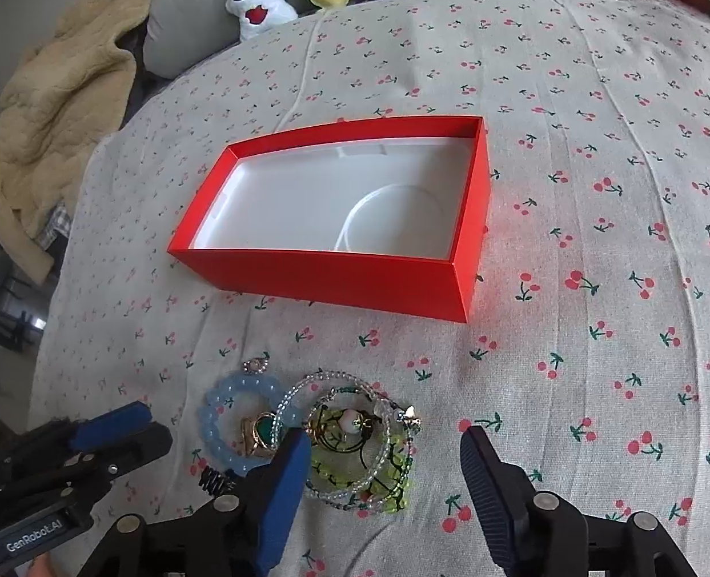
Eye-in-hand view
- How far from the camera would you say the cherry-print cloth at (642,229) is?
- About 14.9 centimeters.
- How far from the camera would you say the open red box at (327,275) is?
- About 16.6 centimeters.
- How far from the camera would you say the point at (449,294) is?
- About 14.5 centimeters.
- How far from the camera would you say the point at (251,269) is?
- About 18.9 centimeters.
- How far from the camera would you say the point at (143,480) is?
- About 18.7 centimeters.
- How far from the camera would you say the point at (202,294) is?
- About 24.6 centimeters.
- From where this photo was taken, how far away is the point at (673,386)?
- About 10.7 centimeters.
- Say the depth of the point at (377,227).
- About 17.3 centimeters.
